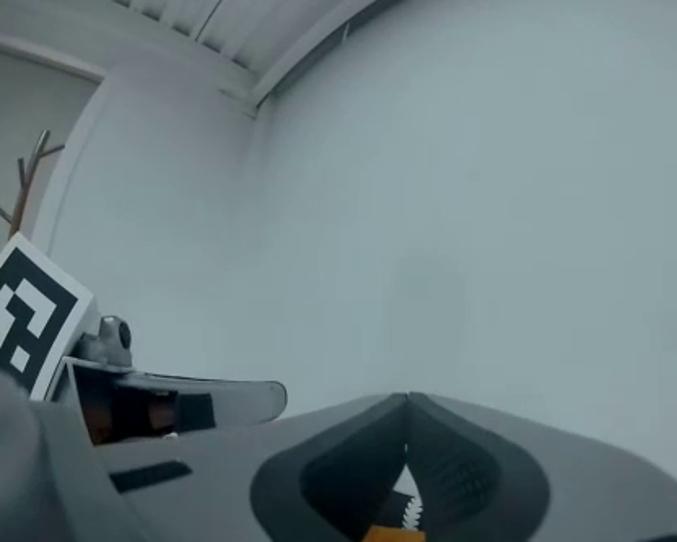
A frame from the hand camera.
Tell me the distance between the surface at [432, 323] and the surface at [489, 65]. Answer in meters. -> Around 0.749m, point to point.
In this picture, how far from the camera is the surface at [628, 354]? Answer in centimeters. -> It's about 23.1cm away.
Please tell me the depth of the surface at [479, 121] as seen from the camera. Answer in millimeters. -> Estimated at 502mm.
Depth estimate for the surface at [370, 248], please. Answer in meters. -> The camera is 0.691m from the surface at [370, 248].
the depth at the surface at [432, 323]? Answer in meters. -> I'd estimate 0.536m.
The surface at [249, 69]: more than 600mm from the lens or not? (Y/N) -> Y
